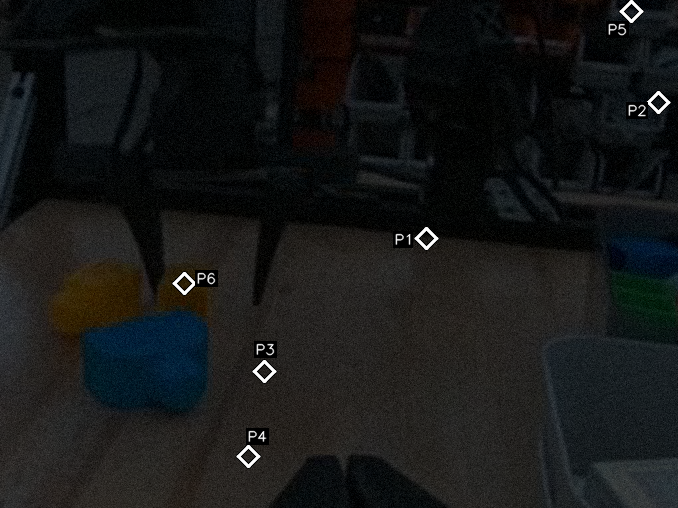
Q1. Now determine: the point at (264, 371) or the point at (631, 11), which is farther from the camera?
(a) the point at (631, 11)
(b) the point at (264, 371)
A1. a

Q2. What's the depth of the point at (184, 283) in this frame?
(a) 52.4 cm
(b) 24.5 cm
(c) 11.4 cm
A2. a

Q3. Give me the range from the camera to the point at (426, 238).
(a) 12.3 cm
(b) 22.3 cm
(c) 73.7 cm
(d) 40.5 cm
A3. c

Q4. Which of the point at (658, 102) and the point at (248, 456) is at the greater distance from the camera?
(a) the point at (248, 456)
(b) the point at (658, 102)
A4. b

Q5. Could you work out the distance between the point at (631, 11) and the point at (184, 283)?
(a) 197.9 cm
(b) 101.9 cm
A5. a

